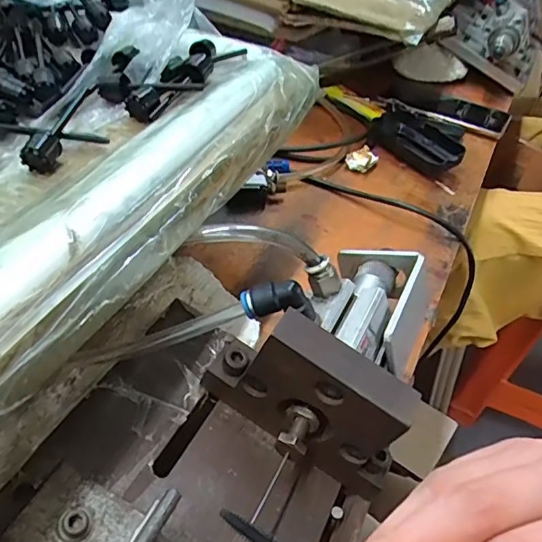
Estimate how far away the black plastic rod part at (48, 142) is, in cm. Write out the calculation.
Opposite edges: (88, 87), (42, 173)
True span ≈ 5.2 cm
Span in the image = √((88 − 42)² + (173 − 87)²) = 98 px
Focal length ≈ 510 px
Depth = focal length × true span / span in the image = 510 × 5.2 / 98 = 27.1 cm
